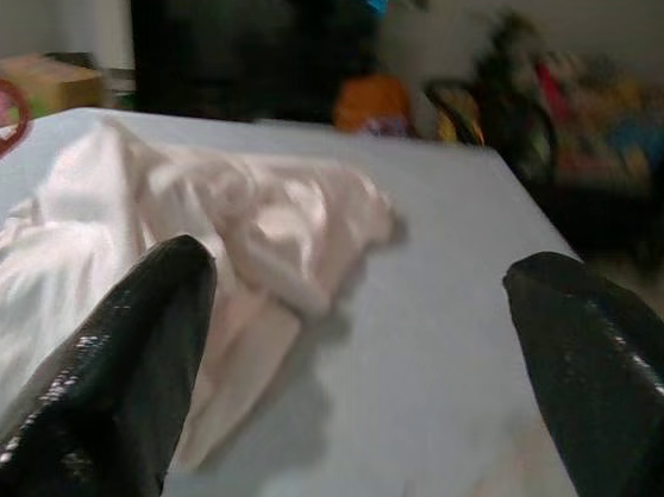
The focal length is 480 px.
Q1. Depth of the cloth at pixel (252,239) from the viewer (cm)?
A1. It's about 33.5 centimetres away.

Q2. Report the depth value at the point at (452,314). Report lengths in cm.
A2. Close to 39.5 centimetres.

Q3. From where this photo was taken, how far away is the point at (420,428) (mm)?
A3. That's 276 millimetres.

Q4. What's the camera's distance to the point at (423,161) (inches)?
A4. Depth: 34.3 inches.

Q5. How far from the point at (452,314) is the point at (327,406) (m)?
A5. It comes to 0.155 metres.

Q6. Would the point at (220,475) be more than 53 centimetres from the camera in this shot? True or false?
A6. False

